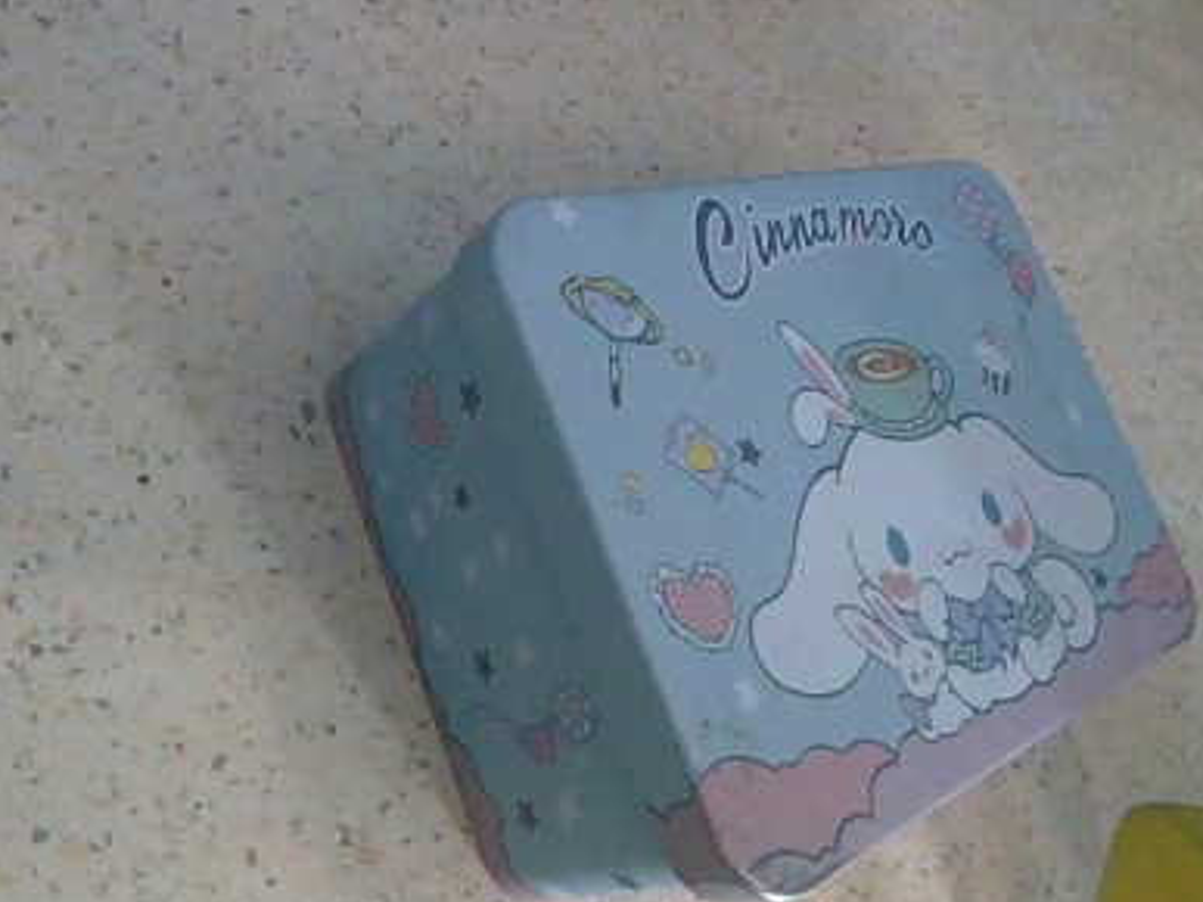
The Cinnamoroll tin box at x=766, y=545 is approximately 12.7 centimeters in width.
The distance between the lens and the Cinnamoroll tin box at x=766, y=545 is 22.1 centimeters.
